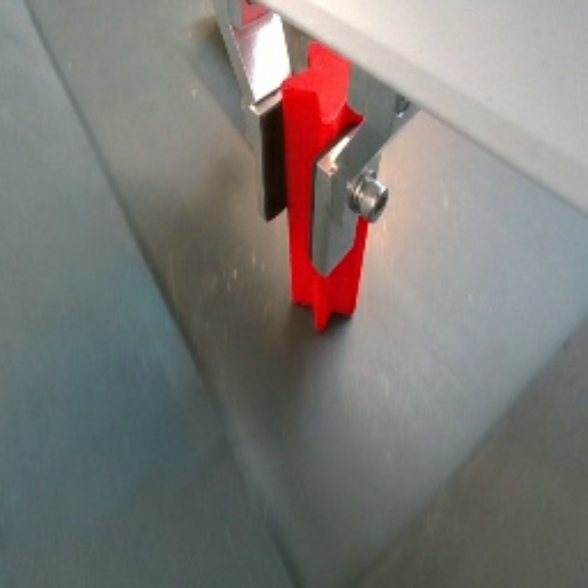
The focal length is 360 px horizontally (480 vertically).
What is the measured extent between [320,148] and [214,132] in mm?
151

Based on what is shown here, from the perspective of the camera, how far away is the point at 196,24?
1.044 feet

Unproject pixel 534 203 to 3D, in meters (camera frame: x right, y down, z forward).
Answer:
(0.160, -0.044, 0.231)

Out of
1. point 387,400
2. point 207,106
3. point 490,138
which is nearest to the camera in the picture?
point 490,138

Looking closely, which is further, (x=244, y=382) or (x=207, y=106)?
(x=207, y=106)

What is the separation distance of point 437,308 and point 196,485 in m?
0.144

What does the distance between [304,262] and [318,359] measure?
40 mm

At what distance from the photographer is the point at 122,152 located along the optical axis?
253 millimetres

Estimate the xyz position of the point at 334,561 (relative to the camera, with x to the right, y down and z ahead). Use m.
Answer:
(0.020, 0.086, 0.153)

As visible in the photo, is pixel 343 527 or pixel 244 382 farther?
pixel 244 382

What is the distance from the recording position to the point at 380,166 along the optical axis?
0.803ft

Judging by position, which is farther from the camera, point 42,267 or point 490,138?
point 42,267

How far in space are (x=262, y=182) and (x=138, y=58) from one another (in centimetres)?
21.9

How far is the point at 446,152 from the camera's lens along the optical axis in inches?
9.83

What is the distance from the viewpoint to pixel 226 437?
162 millimetres

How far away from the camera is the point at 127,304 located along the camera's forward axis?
17.2 centimetres

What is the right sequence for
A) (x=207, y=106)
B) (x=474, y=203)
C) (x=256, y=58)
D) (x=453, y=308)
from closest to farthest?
(x=256, y=58) → (x=453, y=308) → (x=474, y=203) → (x=207, y=106)

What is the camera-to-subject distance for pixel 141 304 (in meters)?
0.178

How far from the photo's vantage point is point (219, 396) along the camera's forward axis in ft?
0.597

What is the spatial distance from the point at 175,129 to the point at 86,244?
11.1 cm

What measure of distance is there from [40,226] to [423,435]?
0.649 feet

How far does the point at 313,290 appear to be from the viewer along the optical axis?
0.610ft

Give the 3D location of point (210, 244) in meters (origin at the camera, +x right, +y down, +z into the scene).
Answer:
(-0.047, -0.023, 0.220)
